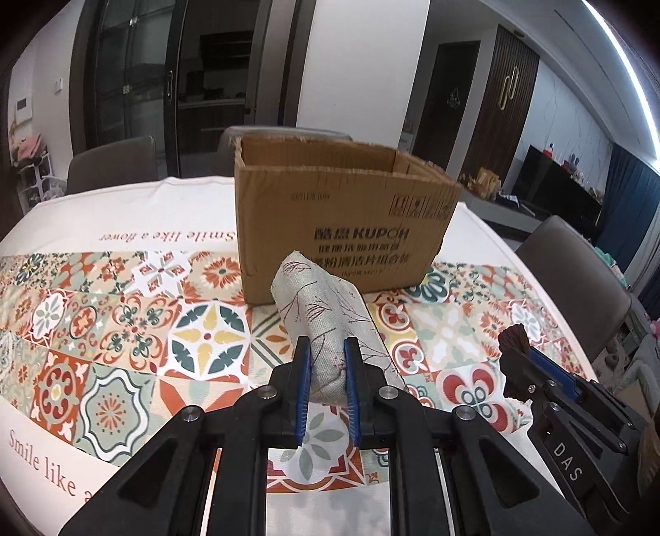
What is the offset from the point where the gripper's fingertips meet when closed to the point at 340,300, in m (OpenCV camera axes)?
(0.008, -0.024, 0.012)

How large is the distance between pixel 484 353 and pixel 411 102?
154.89 inches

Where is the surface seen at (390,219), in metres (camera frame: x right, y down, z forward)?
(0.062, -0.059, 0.237)

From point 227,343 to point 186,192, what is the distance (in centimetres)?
39.6

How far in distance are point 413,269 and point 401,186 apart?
12.0 cm

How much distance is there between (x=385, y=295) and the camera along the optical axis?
316mm

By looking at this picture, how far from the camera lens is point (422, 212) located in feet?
0.793

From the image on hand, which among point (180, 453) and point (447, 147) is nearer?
point (180, 453)

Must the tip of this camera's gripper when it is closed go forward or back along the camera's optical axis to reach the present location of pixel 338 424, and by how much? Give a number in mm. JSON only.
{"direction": "forward", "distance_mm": 59}

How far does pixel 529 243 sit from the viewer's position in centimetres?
53.2

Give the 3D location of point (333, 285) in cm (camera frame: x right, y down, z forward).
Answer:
(0.3, 0.3, 14.8)

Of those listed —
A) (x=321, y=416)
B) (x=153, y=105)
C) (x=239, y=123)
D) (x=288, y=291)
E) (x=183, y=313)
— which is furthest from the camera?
(x=239, y=123)

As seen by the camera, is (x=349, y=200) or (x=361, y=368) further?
(x=349, y=200)

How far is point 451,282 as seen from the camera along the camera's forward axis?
358 millimetres

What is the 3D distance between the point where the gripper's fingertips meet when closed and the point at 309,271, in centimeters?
4.2

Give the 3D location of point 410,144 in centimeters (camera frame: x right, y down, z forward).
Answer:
(118.1, -192.8, 310.4)

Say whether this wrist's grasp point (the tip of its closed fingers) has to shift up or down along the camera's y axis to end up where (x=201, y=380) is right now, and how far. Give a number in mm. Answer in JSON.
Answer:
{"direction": "down", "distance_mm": 56}

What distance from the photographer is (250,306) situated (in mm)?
270

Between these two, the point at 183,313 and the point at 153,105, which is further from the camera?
the point at 153,105

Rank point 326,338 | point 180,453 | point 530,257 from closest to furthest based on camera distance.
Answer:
point 180,453, point 326,338, point 530,257

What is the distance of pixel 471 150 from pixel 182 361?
2.761 m

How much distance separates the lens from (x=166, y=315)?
24.0cm

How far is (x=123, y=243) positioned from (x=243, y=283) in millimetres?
268

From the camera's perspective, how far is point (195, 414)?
0.060 meters

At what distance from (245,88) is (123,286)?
3.527 meters

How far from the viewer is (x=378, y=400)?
7.1 cm

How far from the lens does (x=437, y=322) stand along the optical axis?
29.4 cm
